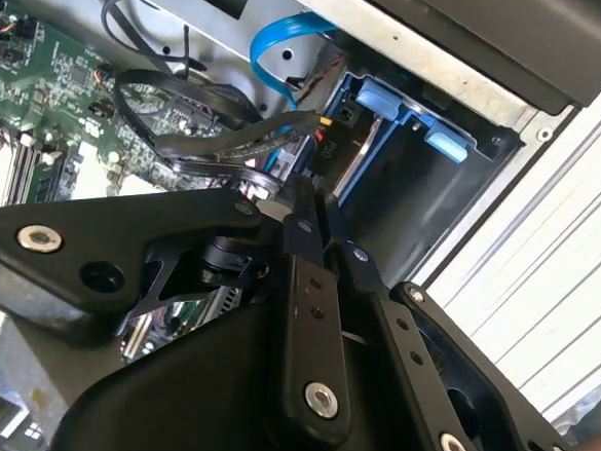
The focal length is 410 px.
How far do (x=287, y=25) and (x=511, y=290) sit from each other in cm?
31.2

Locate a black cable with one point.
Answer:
(225, 143)

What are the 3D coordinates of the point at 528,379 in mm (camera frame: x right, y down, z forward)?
(220, 149, 395)

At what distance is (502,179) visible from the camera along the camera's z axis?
0.498 ft

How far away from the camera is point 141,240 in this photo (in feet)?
0.274

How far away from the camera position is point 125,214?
89mm

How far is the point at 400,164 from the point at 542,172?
0.120m

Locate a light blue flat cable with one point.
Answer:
[265, 40]

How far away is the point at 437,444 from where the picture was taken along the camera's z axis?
0.065m

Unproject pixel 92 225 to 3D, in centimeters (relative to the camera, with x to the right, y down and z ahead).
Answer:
(-4.2, 0.0, 8.1)

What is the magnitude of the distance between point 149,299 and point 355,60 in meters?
0.112

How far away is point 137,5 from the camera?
28.1cm

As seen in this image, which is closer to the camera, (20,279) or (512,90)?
(20,279)

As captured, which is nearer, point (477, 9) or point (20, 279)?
point (20, 279)

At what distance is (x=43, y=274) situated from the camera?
66 millimetres

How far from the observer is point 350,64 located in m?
0.152

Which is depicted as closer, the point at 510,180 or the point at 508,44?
the point at 508,44

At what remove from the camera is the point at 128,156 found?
31.8cm

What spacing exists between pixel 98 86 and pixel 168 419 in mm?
302
